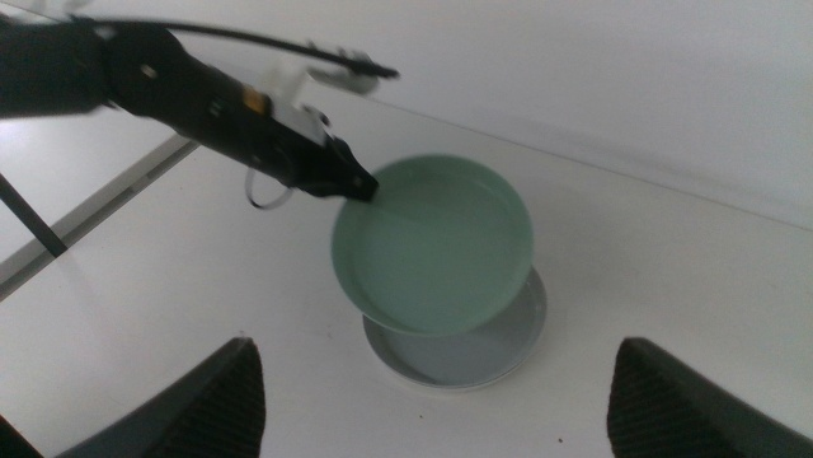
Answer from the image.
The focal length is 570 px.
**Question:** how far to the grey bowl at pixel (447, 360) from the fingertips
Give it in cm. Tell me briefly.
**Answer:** The distance separating the grey bowl at pixel (447, 360) from the fingertips is 44.0 centimetres.

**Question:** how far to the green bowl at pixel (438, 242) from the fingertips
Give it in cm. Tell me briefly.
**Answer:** The distance separating the green bowl at pixel (438, 242) from the fingertips is 39.6 centimetres.

